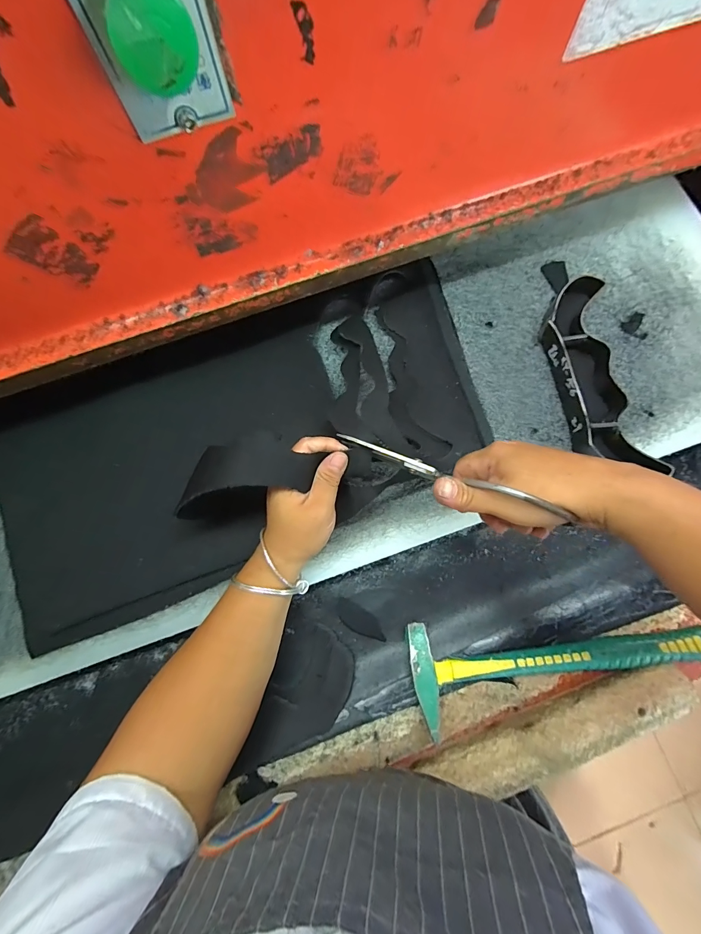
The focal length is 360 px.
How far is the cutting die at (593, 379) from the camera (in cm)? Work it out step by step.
Edges: (549, 263), (624, 462)
True size ≈ 23.6 cm
Size in the image = √((624 − 549)² + (462 − 263)²) = 213 px
Depth = focal length × true size / size in the image = 360 × 23.6 / 213 = 39.9 cm
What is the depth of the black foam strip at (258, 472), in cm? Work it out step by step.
Edges: (186, 487), (376, 486)
True size ≈ 17.1 cm
Size in the image = √((376 − 186)² + (487 − 486)²) = 190 px
Depth = focal length × true size / size in the image = 360 × 17.1 / 190 = 32.4 cm
